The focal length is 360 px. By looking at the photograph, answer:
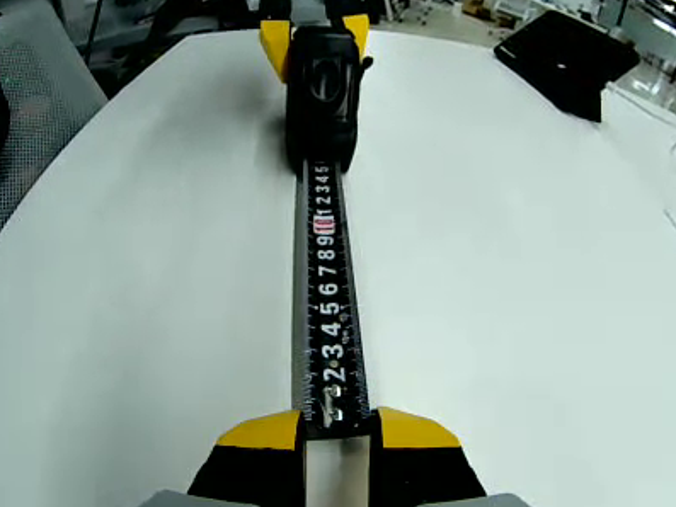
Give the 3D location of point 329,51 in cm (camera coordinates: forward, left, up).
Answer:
(18.9, 0.5, 11.9)

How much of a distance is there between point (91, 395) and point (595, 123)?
56.3 centimetres

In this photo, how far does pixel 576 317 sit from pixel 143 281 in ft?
0.767

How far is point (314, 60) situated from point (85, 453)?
0.233 metres

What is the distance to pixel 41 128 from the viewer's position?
24.9 cm

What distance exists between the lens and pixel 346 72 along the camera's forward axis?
19.5cm

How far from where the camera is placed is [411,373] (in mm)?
147

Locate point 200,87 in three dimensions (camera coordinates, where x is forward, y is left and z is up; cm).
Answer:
(33.3, 14.7, 17.4)

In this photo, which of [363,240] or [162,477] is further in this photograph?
[363,240]

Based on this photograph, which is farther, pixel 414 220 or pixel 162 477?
pixel 414 220

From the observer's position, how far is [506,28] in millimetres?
3583

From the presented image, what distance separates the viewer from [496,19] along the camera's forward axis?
11.866 ft

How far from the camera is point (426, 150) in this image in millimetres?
263

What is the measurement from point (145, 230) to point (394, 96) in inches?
10.28

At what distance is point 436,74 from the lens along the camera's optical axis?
393 millimetres

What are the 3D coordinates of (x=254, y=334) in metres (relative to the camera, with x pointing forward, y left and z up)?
(0.154, 0.037, -0.036)

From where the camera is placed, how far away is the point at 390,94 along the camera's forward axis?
33.1 cm

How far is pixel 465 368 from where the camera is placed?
0.148 meters

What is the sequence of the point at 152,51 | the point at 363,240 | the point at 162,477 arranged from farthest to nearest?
the point at 152,51
the point at 363,240
the point at 162,477

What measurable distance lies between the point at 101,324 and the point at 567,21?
644 mm

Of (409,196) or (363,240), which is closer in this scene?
(363,240)

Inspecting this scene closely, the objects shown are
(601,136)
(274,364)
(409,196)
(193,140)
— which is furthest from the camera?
(601,136)

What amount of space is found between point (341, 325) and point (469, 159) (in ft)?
0.607
